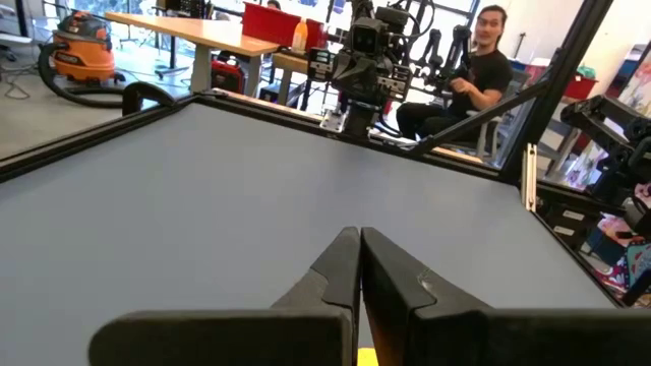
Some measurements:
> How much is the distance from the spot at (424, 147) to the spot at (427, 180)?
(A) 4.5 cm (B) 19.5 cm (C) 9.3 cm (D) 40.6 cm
C
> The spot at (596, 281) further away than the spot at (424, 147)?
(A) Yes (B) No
B
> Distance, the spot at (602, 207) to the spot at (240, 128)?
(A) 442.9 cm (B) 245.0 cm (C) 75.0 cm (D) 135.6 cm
C
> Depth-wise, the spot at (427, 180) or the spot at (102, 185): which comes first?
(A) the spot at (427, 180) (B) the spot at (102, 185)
B
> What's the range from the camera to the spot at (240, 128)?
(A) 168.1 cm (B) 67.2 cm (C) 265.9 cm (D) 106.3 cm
B
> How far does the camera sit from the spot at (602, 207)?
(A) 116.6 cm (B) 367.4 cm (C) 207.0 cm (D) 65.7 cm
D
